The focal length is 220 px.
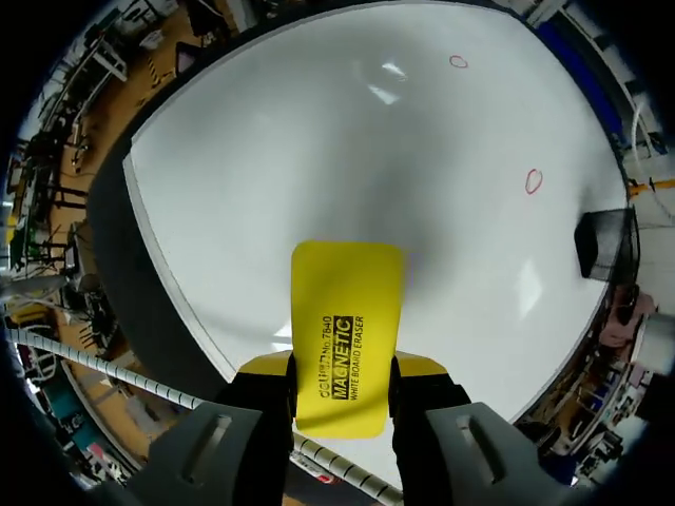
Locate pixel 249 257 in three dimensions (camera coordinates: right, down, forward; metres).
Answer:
(-0.070, 0.000, 0.157)

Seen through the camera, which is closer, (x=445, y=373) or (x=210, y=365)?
(x=445, y=373)

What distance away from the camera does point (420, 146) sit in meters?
0.157

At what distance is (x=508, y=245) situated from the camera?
162mm

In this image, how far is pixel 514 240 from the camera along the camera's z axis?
0.533 feet

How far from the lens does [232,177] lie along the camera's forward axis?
0.154m

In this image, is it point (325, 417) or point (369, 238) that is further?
point (369, 238)

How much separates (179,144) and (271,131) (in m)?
0.100

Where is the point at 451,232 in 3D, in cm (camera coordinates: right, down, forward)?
(8.6, -2.0, 16.0)

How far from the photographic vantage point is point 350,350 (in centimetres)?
8.5

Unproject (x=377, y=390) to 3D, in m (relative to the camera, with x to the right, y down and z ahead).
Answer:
(0.015, 0.058, 0.085)

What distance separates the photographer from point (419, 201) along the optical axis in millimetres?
159

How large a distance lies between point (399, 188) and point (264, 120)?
126 millimetres

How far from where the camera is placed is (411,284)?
0.527 ft

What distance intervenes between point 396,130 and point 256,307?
17.9cm

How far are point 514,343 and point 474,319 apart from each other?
0.235 ft

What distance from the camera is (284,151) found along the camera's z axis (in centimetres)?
15.5

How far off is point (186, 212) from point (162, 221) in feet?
0.103

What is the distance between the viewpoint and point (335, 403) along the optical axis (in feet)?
0.278

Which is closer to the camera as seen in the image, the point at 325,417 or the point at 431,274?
the point at 325,417

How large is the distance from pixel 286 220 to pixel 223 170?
2.88 inches
